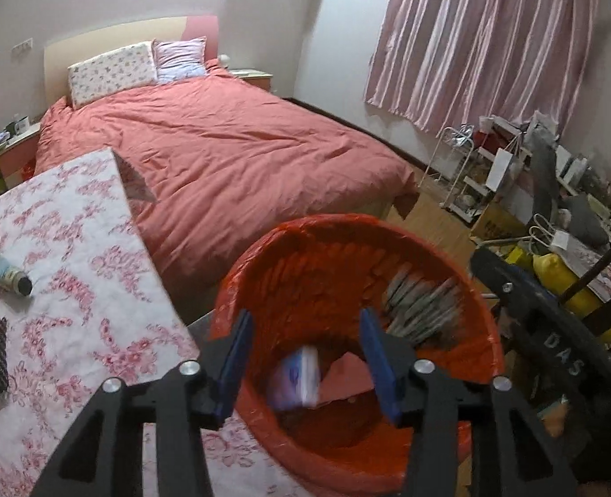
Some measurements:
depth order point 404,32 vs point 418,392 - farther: point 404,32
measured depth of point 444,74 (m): 1.54
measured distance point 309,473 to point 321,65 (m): 3.03
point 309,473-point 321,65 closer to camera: point 309,473
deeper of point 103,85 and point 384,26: point 384,26
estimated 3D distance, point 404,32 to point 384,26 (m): 0.18
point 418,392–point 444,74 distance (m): 2.24
